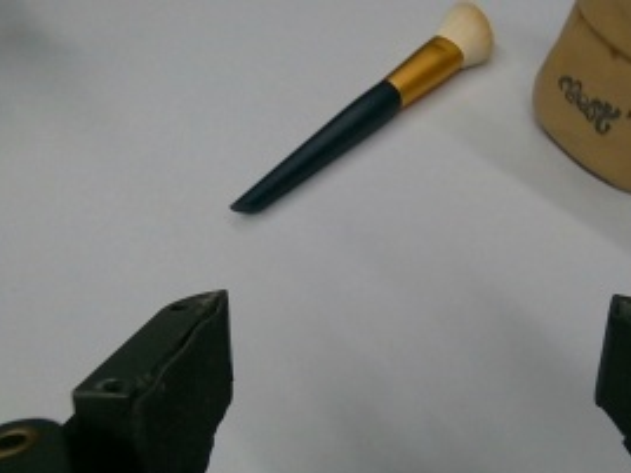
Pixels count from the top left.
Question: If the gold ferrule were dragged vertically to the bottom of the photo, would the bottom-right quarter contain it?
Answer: yes

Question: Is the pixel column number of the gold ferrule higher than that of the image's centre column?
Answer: yes

